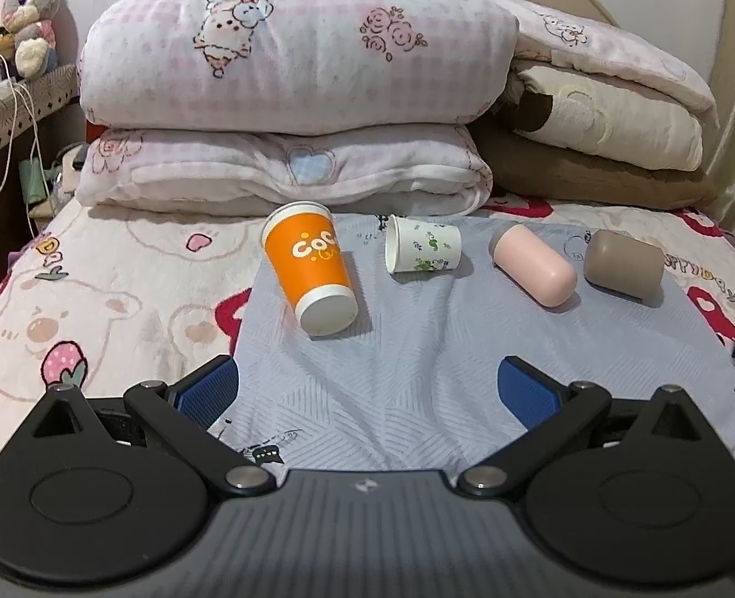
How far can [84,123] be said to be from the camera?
3.278ft

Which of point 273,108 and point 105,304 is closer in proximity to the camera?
point 105,304

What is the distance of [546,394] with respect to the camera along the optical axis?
0.106m

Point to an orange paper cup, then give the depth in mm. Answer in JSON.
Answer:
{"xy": [313, 269], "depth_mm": 391}

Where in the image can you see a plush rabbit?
(30, 26)

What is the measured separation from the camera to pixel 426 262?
18.23 inches

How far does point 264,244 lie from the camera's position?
1.476 feet

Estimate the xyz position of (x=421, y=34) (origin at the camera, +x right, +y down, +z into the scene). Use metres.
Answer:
(0.069, -0.332, 0.431)

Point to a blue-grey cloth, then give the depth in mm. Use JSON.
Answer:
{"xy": [402, 364], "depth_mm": 379}

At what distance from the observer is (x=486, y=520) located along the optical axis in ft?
0.174

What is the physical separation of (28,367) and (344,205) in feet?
1.553

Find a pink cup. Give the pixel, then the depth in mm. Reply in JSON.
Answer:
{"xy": [533, 266], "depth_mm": 452}

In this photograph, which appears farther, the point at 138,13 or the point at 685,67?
the point at 685,67

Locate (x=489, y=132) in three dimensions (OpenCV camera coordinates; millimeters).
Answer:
(227, -304, 683)

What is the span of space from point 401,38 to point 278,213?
0.269 metres

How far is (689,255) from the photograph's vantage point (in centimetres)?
62.5

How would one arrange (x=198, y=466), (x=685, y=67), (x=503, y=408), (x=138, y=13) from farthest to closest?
(x=685, y=67) > (x=138, y=13) > (x=503, y=408) > (x=198, y=466)

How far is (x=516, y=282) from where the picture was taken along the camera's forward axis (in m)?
0.492

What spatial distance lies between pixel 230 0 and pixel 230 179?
0.846ft

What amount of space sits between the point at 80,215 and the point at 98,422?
2.076 feet

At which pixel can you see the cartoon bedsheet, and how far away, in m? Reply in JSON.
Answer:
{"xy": [103, 299], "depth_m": 0.416}

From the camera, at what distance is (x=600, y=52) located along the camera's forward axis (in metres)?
0.551

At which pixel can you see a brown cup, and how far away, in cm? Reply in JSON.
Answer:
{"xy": [624, 264], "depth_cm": 45.2}
